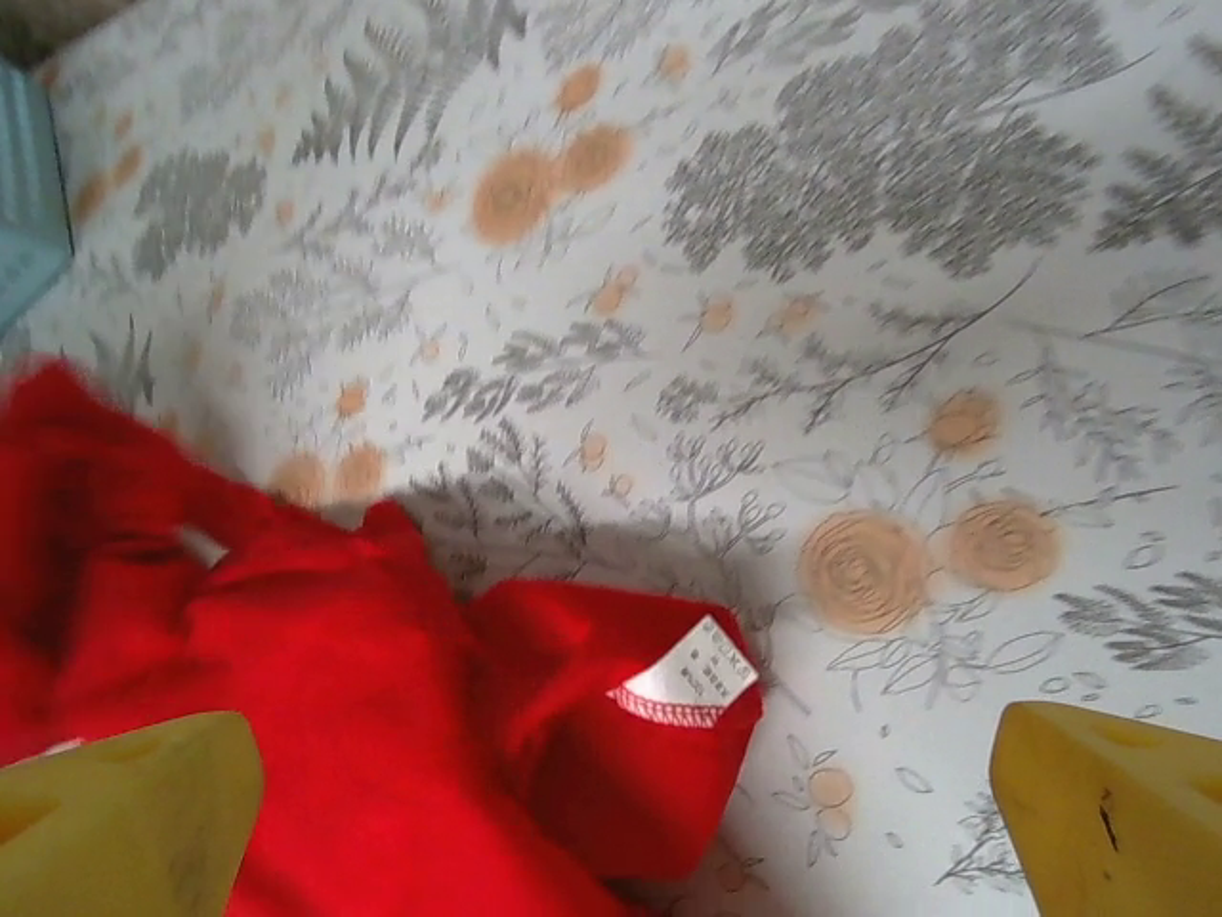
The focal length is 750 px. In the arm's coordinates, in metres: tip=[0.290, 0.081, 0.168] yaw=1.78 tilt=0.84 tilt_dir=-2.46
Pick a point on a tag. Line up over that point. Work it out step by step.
Tag: pixel (701, 677)
Spot straight below the gripper: (853, 702)
Error right in the picture ≈ -0.033 m
Error up in the picture ≈ 0.009 m
Picture right, in the arm's axes = (cos(yaw), sin(yaw)) = (cos(1.78), sin(1.78)) = (-0.208, 0.978)
Picture up, in the arm's axes = (-sin(yaw), cos(yaw)) = (-0.978, -0.208)
Move = error right × picture right + error up × picture up = -0.033 × (-0.208, 0.978) + 0.009 × (-0.978, -0.208) = (-0.002, -0.034) m
Goal = tip + move = (0.290, 0.081) + (-0.002, -0.034) = (0.288, 0.047) m
Distance to move = √((-0.002)² + (-0.034)²) = 0.034 m
Lined up to begin with (within 0.02 m)? 0.034 ≥ 0.02, so no
